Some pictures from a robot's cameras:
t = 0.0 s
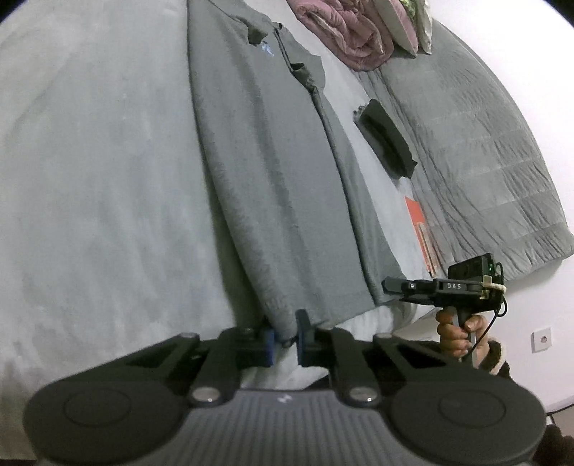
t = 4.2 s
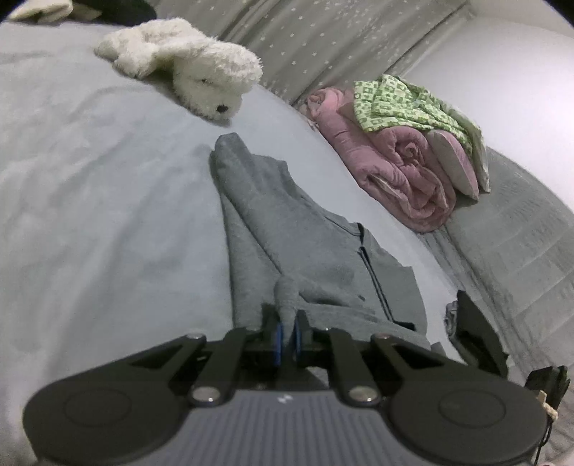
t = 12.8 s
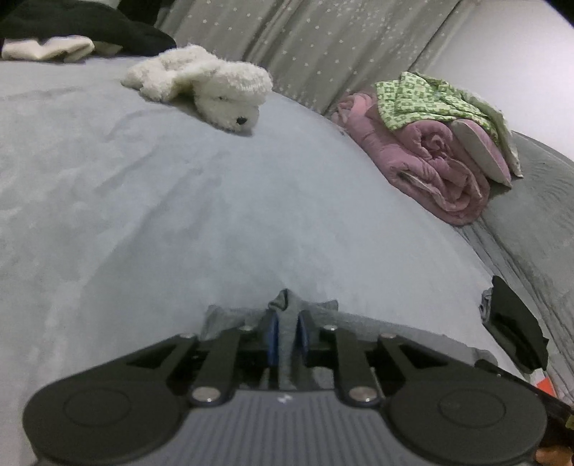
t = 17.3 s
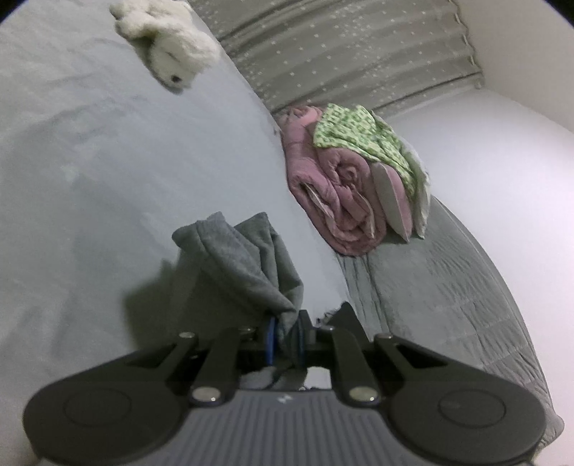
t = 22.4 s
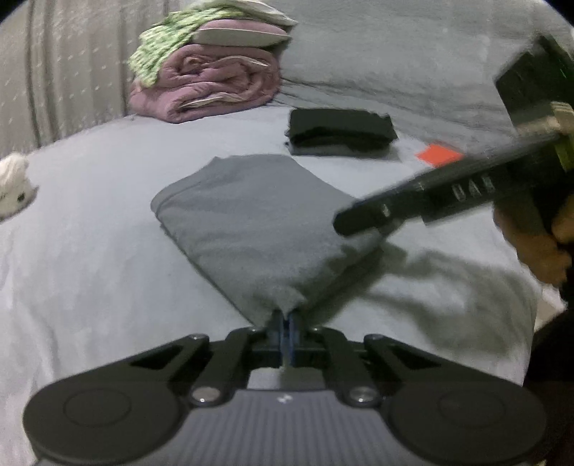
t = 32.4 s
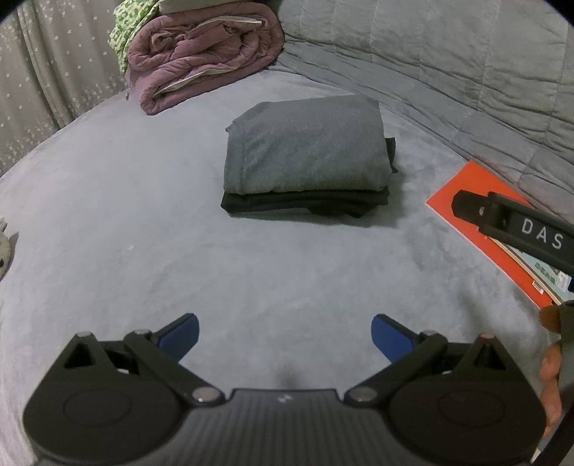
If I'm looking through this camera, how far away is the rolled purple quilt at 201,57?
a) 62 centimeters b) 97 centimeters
a
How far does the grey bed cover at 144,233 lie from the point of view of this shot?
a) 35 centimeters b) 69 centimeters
a
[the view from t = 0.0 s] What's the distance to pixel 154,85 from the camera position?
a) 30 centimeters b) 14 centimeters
b
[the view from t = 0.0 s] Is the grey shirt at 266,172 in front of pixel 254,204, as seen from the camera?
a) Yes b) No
b
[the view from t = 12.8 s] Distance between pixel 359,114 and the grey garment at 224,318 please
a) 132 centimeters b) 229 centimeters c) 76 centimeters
a
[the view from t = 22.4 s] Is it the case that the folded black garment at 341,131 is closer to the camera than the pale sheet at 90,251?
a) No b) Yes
a
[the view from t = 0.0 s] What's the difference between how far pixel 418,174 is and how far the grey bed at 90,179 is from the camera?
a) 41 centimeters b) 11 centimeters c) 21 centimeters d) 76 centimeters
d
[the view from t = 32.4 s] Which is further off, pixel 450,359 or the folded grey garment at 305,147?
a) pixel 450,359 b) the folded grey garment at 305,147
b
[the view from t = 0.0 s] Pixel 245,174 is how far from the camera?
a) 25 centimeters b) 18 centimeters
b
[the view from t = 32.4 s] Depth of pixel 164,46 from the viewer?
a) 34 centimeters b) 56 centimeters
b
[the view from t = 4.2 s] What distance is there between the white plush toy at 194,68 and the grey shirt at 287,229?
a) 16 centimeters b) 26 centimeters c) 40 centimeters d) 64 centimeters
b
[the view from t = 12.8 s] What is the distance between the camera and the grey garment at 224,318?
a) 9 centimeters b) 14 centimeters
b
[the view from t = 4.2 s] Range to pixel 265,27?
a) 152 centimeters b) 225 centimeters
a
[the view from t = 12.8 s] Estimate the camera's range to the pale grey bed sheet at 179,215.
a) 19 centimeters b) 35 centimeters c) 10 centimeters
a
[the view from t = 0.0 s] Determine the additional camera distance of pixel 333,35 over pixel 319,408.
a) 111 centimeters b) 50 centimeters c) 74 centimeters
c
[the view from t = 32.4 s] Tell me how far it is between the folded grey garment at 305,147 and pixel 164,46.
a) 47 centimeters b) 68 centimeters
b
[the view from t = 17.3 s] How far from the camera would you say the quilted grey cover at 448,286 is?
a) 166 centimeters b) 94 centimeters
b
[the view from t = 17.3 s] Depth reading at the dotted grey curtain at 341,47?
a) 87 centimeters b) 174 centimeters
b
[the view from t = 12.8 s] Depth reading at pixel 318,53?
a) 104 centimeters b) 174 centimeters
b
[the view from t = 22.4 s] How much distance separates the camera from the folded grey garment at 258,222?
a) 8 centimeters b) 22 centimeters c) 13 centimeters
b
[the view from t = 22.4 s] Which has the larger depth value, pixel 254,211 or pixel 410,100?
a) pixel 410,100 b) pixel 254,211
a
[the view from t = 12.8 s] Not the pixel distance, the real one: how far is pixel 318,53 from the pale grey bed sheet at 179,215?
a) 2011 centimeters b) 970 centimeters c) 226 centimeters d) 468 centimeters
c
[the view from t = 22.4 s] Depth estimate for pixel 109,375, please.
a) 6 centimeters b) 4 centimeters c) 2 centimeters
a
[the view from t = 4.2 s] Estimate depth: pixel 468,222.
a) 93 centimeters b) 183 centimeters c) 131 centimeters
a
